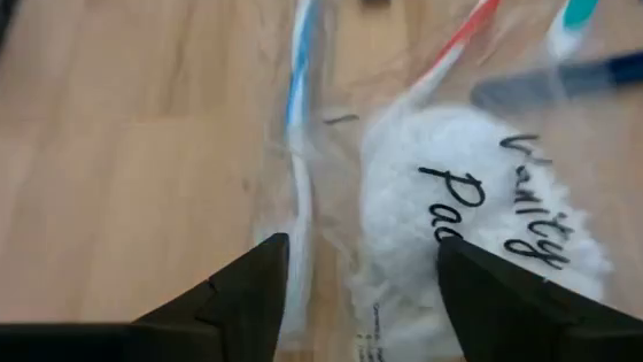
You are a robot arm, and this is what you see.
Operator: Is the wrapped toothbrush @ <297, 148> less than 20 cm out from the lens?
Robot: yes
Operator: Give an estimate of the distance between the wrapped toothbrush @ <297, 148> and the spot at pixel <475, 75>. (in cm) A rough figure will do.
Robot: 8
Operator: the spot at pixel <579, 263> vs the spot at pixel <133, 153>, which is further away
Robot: spot at pixel <133, 153>
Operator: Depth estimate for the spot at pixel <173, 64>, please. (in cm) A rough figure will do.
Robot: 19
